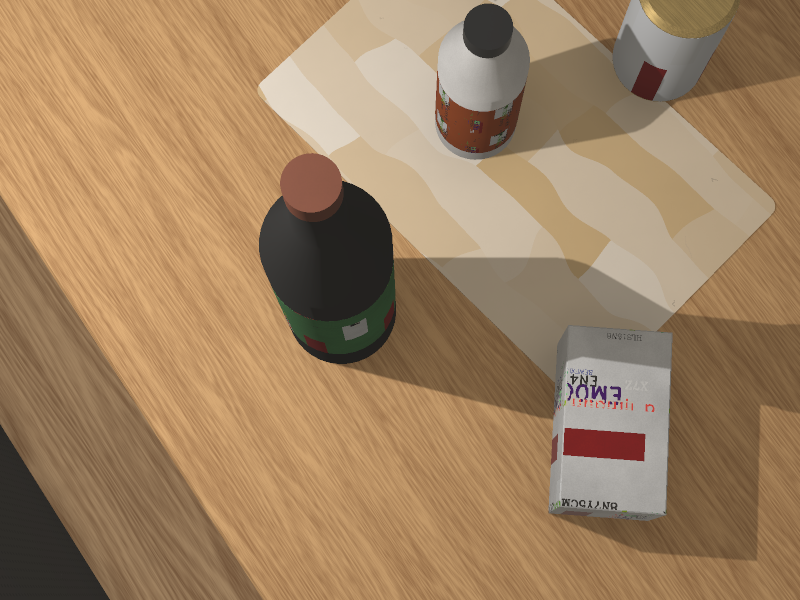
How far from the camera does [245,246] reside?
0.96 metres

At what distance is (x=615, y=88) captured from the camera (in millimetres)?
981

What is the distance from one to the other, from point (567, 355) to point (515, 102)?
16.8 cm

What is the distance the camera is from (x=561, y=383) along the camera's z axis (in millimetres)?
891

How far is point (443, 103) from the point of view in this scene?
2.949ft

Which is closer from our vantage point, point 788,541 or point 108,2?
point 788,541

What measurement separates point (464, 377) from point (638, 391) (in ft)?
0.43

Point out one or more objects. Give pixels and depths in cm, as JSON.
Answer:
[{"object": "can", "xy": [669, 44], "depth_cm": 87.8}]

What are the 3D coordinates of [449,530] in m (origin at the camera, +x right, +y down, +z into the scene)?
(0.033, 0.156, 0.916)

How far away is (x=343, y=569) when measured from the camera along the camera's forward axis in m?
0.91

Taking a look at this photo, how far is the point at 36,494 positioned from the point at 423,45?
101.1 cm

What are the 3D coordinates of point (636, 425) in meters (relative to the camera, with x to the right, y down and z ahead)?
(0.150, 0.080, 0.859)

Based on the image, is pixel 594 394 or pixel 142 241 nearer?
pixel 594 394

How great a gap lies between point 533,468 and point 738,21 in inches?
14.26

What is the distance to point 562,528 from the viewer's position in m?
0.92

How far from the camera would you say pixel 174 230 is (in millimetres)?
962

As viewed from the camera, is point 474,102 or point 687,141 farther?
point 687,141

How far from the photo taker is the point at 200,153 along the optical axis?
974 millimetres
